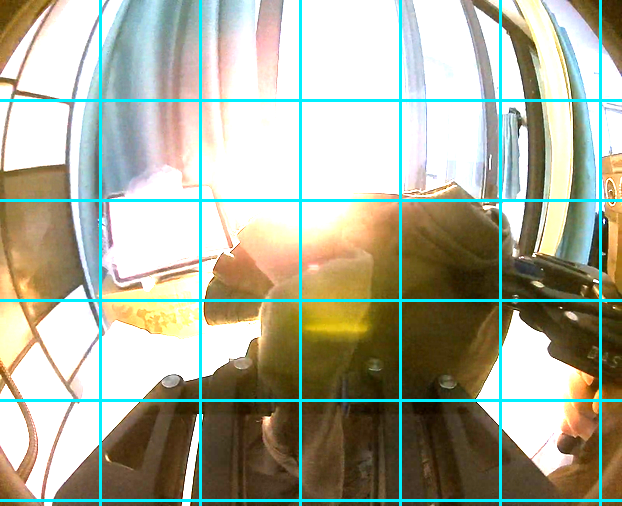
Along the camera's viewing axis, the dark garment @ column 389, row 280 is 4 inches out.
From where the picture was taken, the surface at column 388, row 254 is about 4 inches away.
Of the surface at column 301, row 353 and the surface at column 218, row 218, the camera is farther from the surface at column 218, row 218.
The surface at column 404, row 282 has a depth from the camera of 4 inches.
